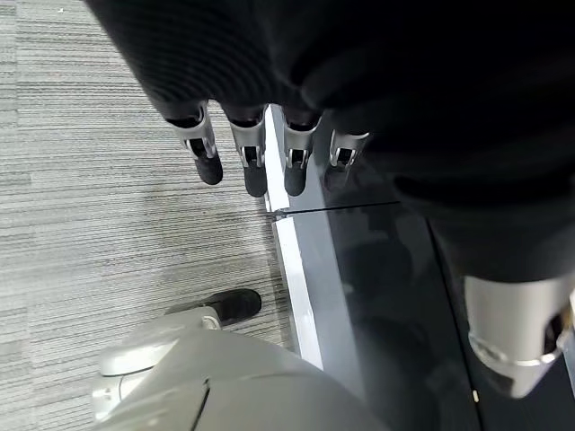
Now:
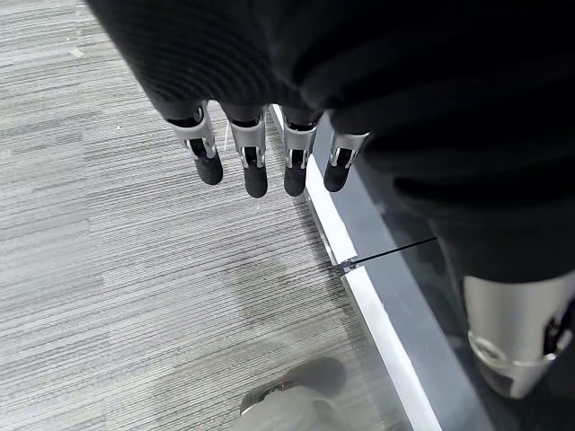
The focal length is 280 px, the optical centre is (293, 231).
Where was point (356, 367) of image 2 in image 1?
[271, 300]
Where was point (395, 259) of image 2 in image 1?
[320, 217]
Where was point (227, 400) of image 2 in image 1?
[151, 310]
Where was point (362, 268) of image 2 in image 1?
[291, 218]
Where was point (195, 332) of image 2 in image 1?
[126, 248]
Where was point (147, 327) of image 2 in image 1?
[76, 235]
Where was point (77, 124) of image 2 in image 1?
out of view
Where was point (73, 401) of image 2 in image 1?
out of view
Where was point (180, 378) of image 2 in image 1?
[106, 286]
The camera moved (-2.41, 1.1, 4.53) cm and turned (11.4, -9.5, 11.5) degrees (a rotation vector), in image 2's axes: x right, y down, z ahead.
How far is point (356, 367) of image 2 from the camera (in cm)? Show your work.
Match in image 1: (271, 300)
Lens distortion: small
Without the rotation = (271, 300) rotated by (-11.4, 9.5, -11.5) degrees = (339, 362)
Shift in x = 339 − 356 = -17 px
Pixels from centre = 339 − 293 = 46 px
Depth = (focal length × move right − pixels from centre × move ahead) / shift = (280 × (-2.41) − 46 × 4.53) / (-17) = (-674.8 − 208.38) / (-17) = -883.18 / (-17) = 52.0 cm
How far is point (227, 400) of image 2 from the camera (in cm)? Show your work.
Match in image 1: (151, 310)
Lens distortion: small
Without the rotation = (151, 310) rotated by (-11.4, 9.5, -11.5) degrees = (220, 391)
Shift in y = 391 − 400 = -9 px, too small to triangulate
Depth ≈ 48.3 cm
